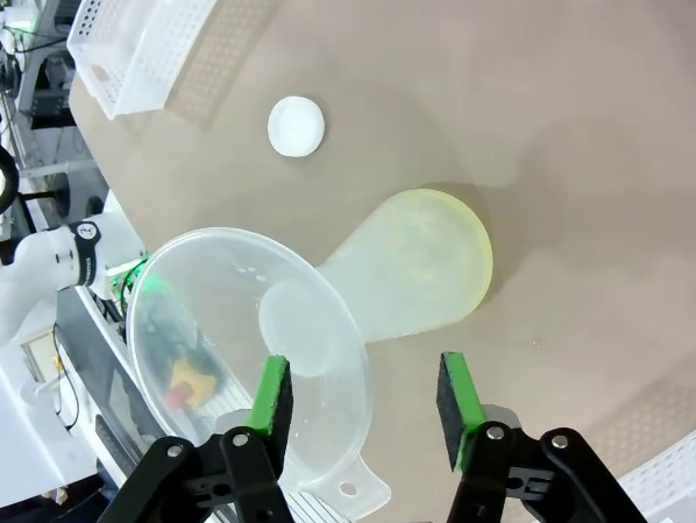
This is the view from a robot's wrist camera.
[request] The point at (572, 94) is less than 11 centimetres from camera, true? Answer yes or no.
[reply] No
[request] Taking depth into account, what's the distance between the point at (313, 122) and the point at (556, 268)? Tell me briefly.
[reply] 22.5 centimetres
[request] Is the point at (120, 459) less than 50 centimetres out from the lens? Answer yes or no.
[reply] No
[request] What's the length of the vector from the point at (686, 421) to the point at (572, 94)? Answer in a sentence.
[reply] It's about 25.8 centimetres.
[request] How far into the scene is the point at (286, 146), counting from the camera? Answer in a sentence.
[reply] I'd say 36.2 centimetres.
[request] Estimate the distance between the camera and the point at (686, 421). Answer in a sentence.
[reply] I'd say 23.1 centimetres.
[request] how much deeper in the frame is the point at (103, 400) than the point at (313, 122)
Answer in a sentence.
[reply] The point at (103, 400) is farther by 60.8 centimetres.
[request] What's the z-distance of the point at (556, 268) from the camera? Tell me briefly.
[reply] About 27.1 centimetres from the camera.
